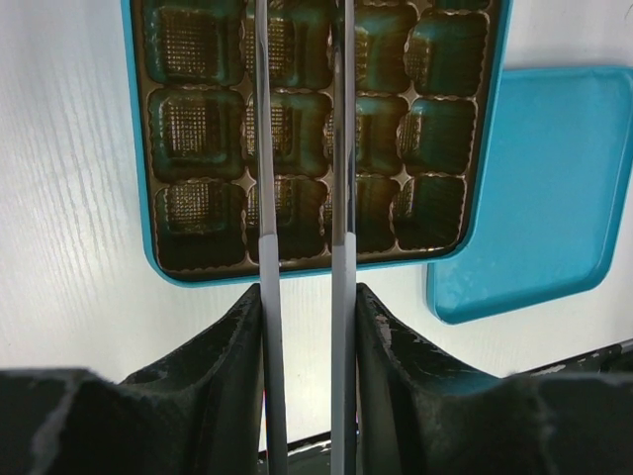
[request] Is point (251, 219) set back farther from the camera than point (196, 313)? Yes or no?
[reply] no
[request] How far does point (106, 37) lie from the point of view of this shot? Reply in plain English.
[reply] 8.2 inches from the camera.
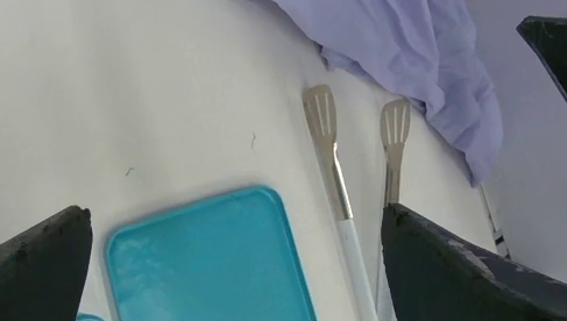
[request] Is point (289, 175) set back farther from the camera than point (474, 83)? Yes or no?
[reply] no
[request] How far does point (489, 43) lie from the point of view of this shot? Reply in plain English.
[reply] 30.6 inches from the camera.
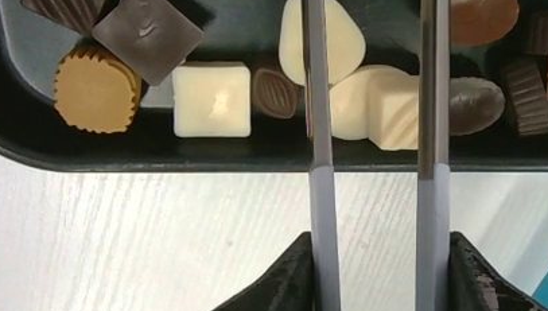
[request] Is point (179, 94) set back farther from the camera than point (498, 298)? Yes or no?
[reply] yes
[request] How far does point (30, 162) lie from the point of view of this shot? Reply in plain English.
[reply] 8.8 inches from the camera.
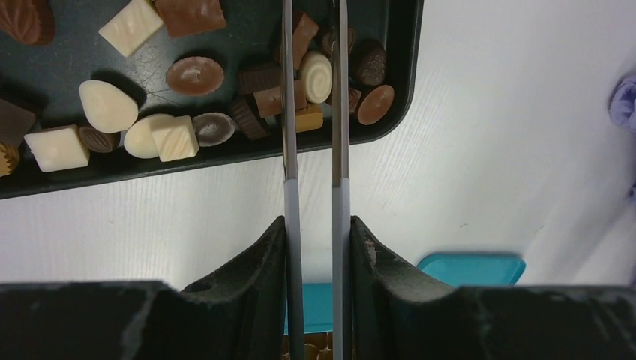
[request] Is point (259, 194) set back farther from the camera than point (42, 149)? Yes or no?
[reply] yes
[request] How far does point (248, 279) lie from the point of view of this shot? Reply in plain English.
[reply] 3.1 inches from the camera.
